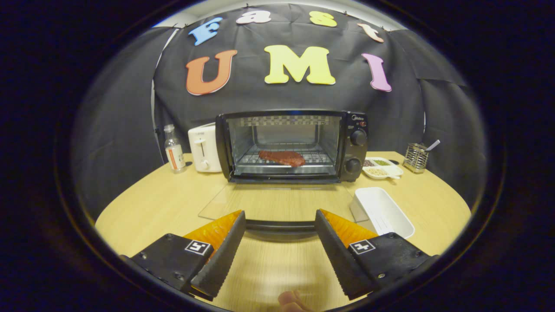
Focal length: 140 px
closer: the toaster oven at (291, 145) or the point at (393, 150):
the toaster oven at (291, 145)
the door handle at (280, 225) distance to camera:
16.8 cm
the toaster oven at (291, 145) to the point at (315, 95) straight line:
31.4 cm
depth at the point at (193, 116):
59.3 cm
